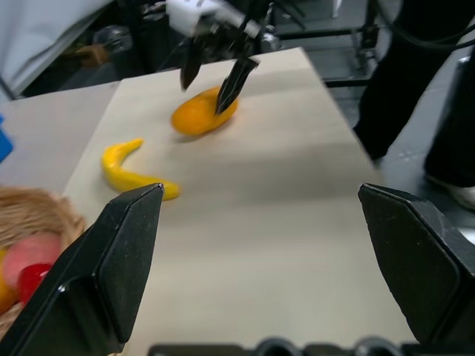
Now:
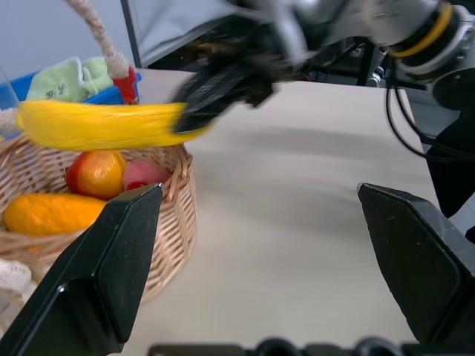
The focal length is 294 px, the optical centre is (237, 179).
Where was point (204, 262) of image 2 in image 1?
[149, 335]
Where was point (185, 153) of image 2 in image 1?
[71, 222]
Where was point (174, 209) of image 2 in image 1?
hidden
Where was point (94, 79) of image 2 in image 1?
out of view
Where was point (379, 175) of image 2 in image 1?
[307, 152]
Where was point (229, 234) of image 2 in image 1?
[169, 285]
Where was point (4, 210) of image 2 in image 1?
out of view
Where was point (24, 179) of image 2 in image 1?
out of view
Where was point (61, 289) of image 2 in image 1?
on the gripper
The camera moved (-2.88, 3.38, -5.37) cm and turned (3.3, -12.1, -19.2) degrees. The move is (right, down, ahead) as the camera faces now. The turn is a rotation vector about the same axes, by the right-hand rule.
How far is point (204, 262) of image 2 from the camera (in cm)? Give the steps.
Match in image 1: (149, 335)
Lens distortion: small
Corrected for the turn = (149, 335) rotated by (-3.3, 12.1, 19.2) degrees = (164, 320)
Parallax in y = 320 − 262 = 58 px
Pixels from centre = 320 − 179 = 141 px
Depth = (focal length × move down − pixels from centre × move ahead) / parallax = (294 × 3.38 − 141 × (-5.37)) / 58 = (993.72 − (-757.17)) / 58 = 1750.89 / 58 = 30.2 cm
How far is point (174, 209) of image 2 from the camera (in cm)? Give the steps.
Match in image 1: hidden, so can't triangulate
Depth ≈ 24.3 cm
